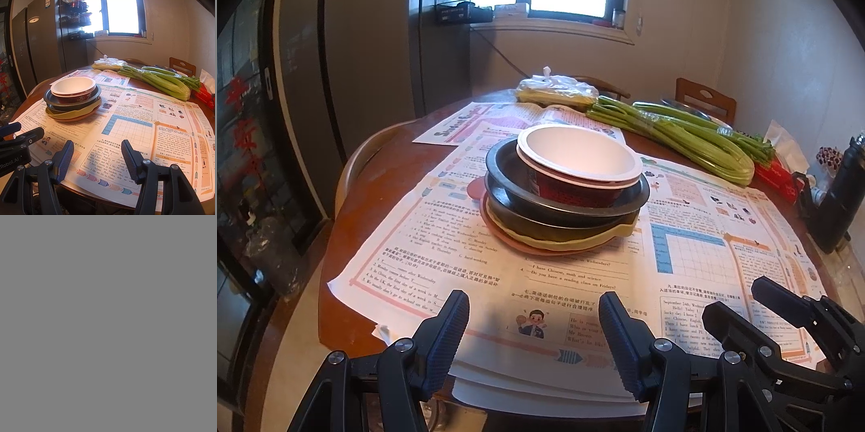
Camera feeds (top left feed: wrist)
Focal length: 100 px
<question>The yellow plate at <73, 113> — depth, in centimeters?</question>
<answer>I'd estimate 19.8 cm.</answer>
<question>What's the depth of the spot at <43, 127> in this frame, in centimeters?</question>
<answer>It's 22.4 cm away.</answer>
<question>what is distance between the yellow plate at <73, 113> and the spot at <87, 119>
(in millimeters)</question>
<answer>Roughly 60 mm in a straight line.</answer>
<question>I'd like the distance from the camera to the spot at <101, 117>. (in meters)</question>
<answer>0.258 m.</answer>
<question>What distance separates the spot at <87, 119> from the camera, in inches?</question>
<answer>9.9 in or so.</answer>
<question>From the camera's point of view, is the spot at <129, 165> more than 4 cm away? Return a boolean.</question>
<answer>true</answer>
